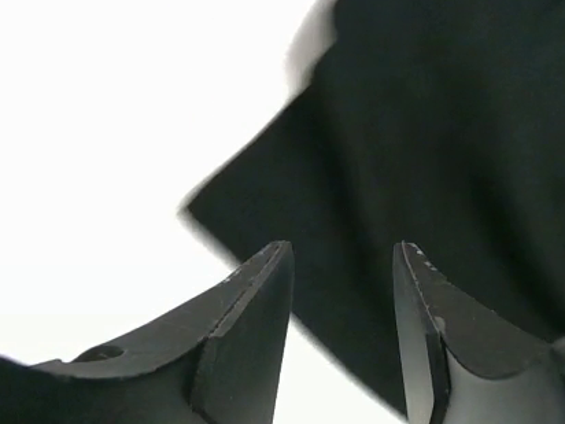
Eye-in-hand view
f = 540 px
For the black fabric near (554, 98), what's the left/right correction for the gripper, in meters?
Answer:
0.103 meters right
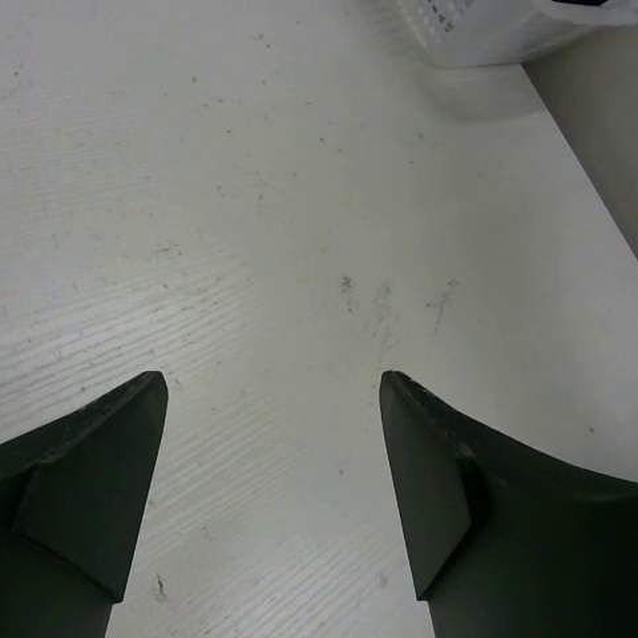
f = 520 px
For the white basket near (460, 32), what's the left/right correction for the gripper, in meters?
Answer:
0.152 meters right
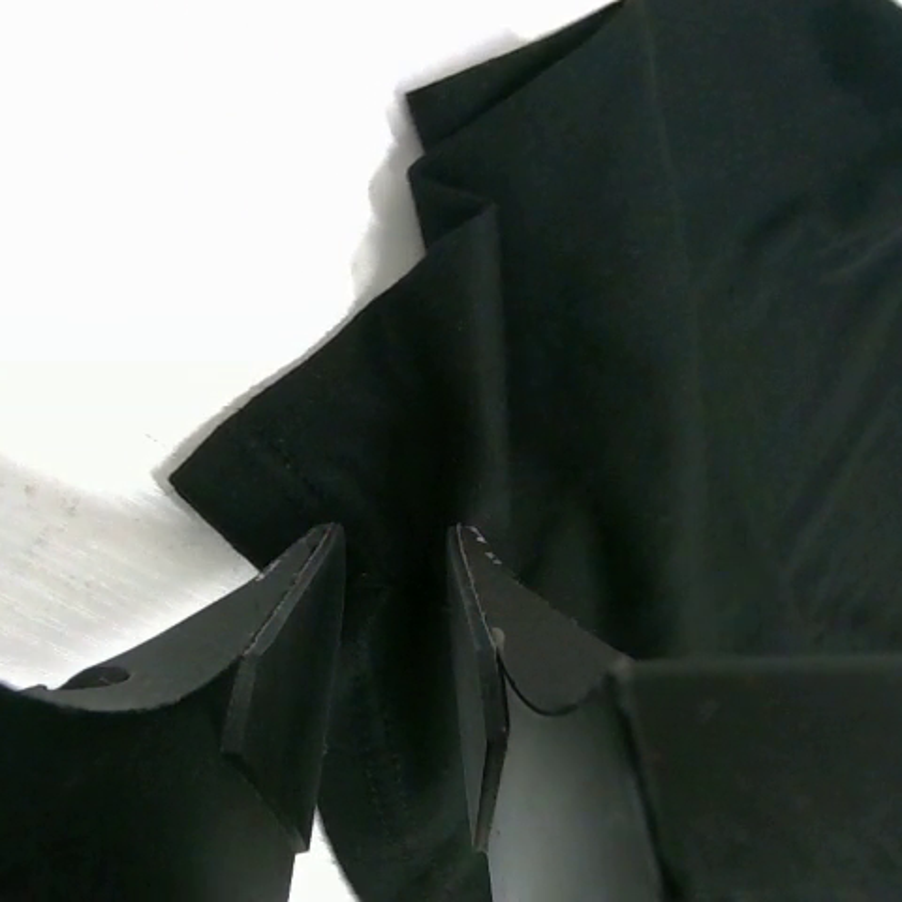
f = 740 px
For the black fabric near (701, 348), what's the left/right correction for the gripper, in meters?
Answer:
0.080 meters right
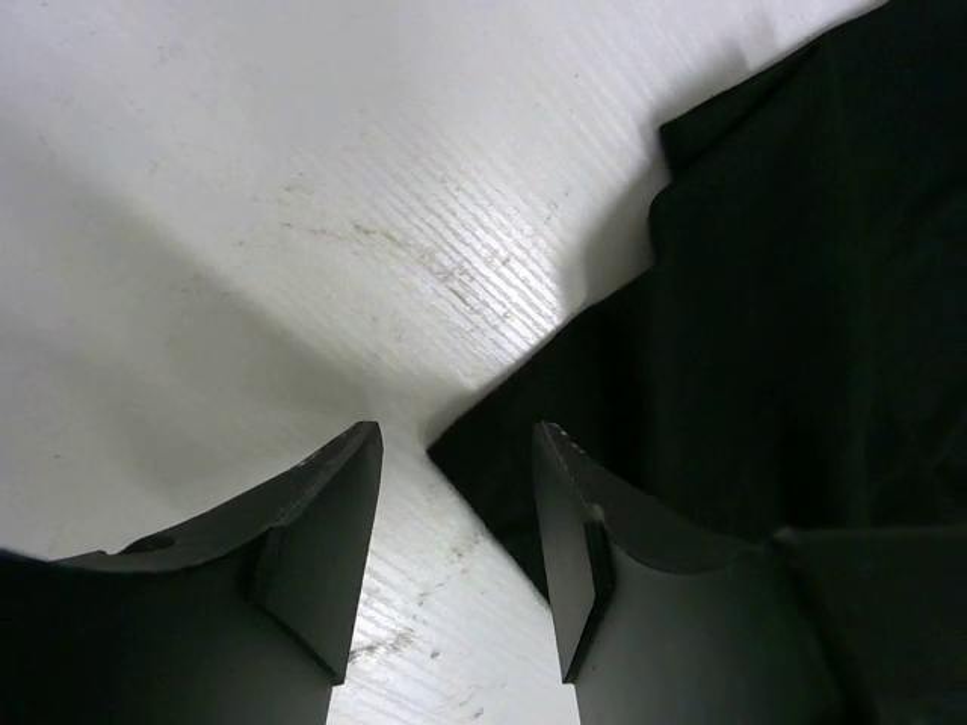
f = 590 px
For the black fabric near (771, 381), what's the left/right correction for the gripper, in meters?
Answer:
0.104 meters right
